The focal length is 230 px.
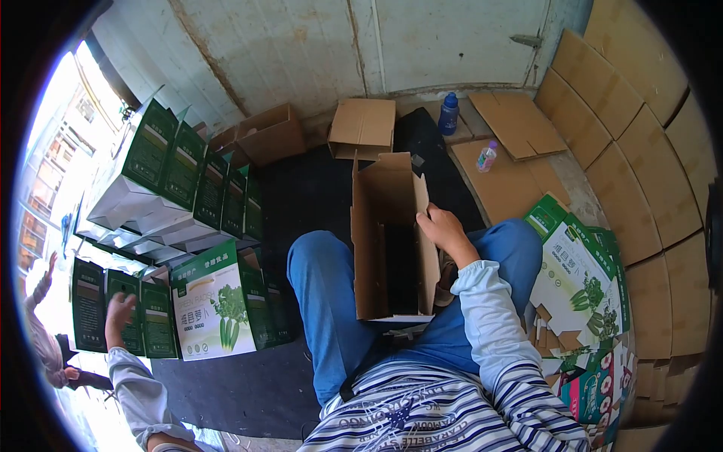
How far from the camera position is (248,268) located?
0.627m

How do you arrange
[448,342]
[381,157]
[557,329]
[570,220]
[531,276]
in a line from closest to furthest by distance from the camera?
1. [531,276]
2. [448,342]
3. [381,157]
4. [557,329]
5. [570,220]

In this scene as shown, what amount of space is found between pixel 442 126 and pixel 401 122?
0.633 feet

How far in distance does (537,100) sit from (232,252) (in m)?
1.735

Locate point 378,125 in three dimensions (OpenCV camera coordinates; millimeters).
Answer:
(30, -441, 851)

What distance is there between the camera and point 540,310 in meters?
0.583

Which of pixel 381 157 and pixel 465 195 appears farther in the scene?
pixel 465 195

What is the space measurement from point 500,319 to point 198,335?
78.0 cm

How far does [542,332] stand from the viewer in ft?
1.808

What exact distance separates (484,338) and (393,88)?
39.37 inches

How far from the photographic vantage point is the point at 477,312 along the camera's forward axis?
34.0 centimetres

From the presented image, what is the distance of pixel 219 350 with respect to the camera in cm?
50.3

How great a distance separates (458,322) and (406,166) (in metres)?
0.353

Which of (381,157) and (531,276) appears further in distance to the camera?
(381,157)

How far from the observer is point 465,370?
1.238ft

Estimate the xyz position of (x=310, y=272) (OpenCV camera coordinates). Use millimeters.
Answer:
(-107, 65, 400)

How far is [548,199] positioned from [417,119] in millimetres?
680

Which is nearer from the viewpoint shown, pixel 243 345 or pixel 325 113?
pixel 243 345

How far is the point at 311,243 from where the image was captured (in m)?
0.409

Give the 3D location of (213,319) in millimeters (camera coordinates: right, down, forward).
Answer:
(-461, 244, 533)

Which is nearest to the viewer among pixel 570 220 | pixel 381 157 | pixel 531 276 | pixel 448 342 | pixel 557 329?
pixel 531 276

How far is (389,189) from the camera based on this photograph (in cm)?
61.0

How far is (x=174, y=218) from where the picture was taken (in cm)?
51.1
